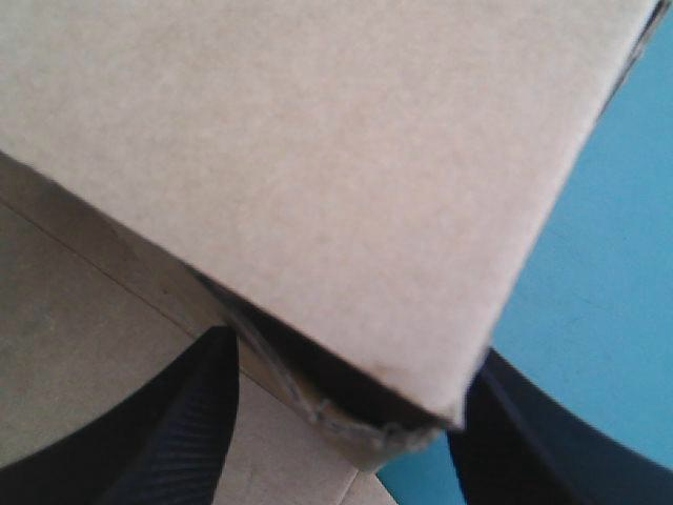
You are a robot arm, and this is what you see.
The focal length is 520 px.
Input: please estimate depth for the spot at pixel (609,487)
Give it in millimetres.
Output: Around 63 mm.
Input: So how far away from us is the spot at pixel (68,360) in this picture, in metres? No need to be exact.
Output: Around 0.27 m.
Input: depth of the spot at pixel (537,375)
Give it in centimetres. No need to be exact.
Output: That's 25 cm.
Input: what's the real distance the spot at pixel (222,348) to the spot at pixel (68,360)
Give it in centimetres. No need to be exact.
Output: It's about 21 cm.
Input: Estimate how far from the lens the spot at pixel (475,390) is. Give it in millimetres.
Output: 98 mm.
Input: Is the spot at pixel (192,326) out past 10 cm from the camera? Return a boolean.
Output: true
